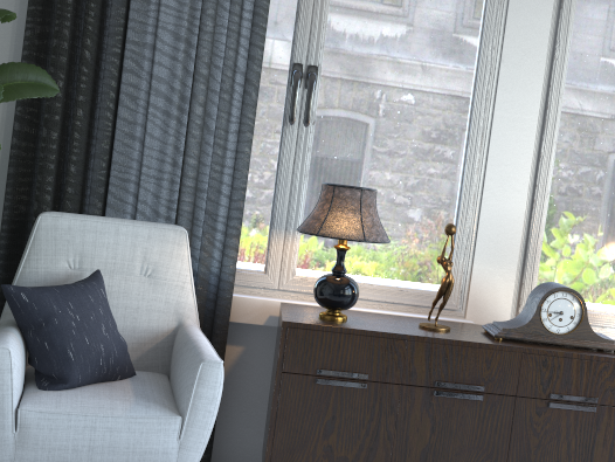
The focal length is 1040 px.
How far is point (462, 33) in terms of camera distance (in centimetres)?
340

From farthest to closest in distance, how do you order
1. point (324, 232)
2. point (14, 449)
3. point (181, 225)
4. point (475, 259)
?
1. point (475, 259)
2. point (181, 225)
3. point (324, 232)
4. point (14, 449)

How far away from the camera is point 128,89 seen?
3231 mm

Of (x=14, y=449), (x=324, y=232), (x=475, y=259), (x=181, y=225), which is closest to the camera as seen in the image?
(x=14, y=449)

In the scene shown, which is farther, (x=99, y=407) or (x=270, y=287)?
(x=270, y=287)

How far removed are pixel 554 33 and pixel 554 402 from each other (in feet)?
4.07

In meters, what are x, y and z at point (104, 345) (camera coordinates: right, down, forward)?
(-0.54, 0.31, 2.83)

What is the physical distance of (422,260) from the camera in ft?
11.3

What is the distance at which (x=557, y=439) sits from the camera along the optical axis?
2.98 metres

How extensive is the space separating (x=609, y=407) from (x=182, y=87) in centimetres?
160

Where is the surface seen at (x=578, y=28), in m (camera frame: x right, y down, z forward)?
(0.91, -0.68, 3.41)

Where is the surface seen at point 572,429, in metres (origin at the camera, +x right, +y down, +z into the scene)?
(0.78, 0.58, 2.98)

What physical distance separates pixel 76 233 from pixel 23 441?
702 mm

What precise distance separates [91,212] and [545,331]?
1426mm

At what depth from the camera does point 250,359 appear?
135 inches

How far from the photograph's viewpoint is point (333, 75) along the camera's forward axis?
3.40m

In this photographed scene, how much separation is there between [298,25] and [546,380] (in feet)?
4.49

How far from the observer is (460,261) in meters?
3.42

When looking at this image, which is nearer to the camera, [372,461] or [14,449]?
[14,449]

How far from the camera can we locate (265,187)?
3412 mm

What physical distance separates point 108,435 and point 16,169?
102 centimetres

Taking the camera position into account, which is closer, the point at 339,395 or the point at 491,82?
the point at 339,395

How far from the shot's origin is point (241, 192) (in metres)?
3.25
